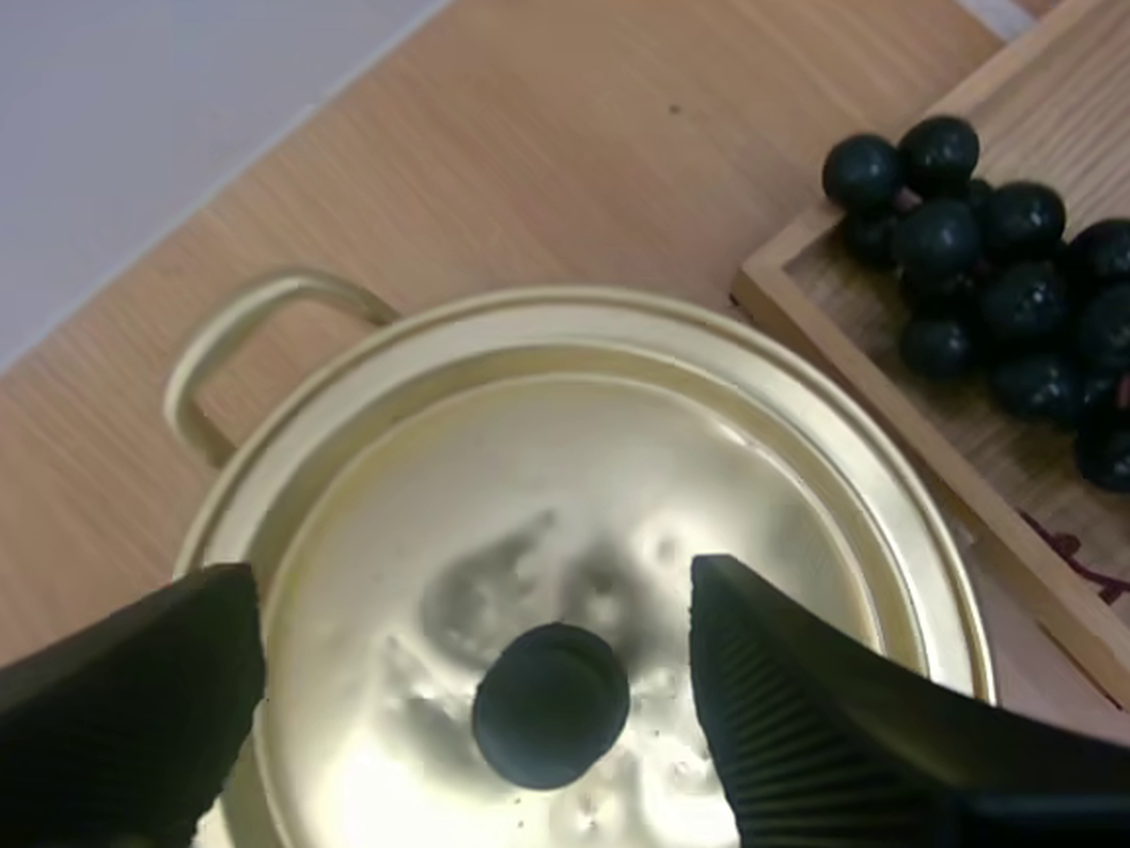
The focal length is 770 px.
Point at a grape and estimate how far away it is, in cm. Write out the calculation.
Position in the image: (1001, 299)
Edges: (1009, 267), (1037, 338)
Span in the image = sqrt((1037 - 1009)^2 + (338 - 267)^2) = 76 px
Actual span ≈ 1.9 cm
Depth = focal length * actual span / span in the image = 770 * 1.9 / 76 = 19.2 cm
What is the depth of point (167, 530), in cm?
24.8
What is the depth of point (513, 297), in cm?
16.7
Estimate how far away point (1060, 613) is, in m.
0.199
